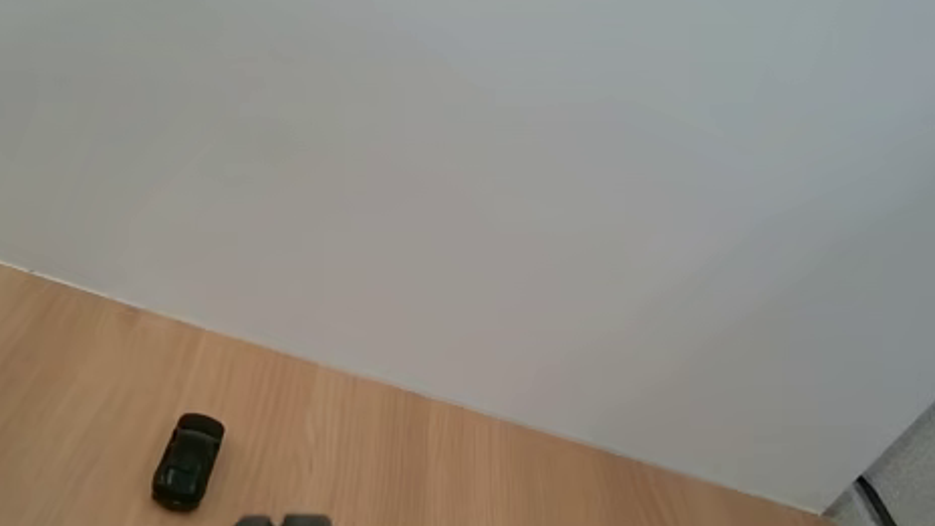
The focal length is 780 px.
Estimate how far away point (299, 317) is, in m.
0.525
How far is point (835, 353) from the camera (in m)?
0.509
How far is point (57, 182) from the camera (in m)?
0.480
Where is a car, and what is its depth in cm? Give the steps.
Pixel: (188, 460)
Edges: (164, 455), (212, 470)
Size in the image = √((212 − 164)² + (470 − 455)²) = 50 px
Physical size ≈ 2.7 cm
Depth = focal length × physical size / size in the image = 780 × 2.7 / 50 = 42.1 cm
